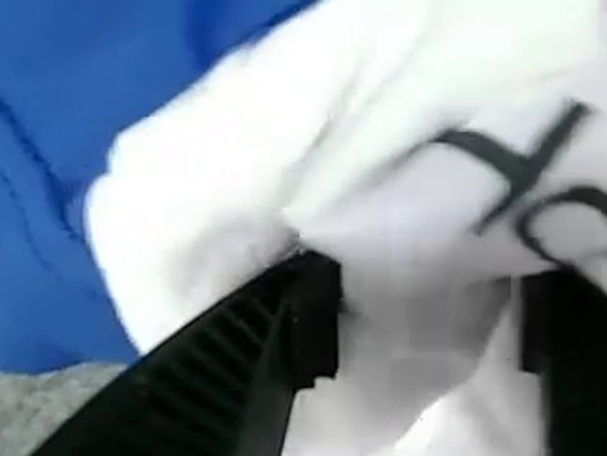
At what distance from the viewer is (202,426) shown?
0.099m

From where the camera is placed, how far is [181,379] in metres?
0.105

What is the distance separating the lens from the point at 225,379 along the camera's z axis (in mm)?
105

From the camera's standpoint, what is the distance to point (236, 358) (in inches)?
4.24

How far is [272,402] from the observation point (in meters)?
0.113

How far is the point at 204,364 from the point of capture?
0.107 m
